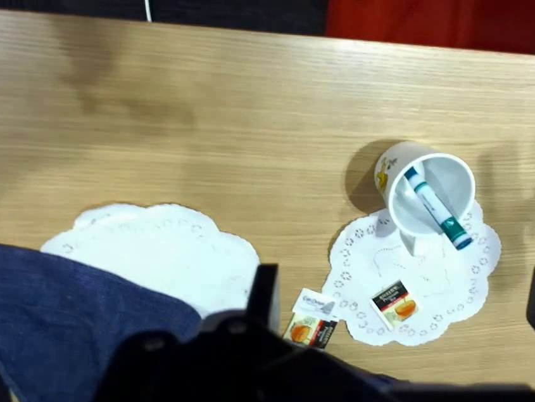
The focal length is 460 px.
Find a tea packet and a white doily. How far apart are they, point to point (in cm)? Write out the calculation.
Tea packet: pixel (395, 304), depth ≈ 64.0 cm
White doily: pixel (420, 285), depth ≈ 63.6 cm
Offset across the image ≈ 4.3 cm
Depth offset = 64.0 - 63.6 = 0.4 cm
Total distance = sqrt(offset across the image^2 + depth offset^2) = sqrt(4.3^2 + 0.4^2) = 4.3 cm
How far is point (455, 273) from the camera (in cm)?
63.9
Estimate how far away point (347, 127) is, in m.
0.527
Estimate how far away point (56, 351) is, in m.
0.567
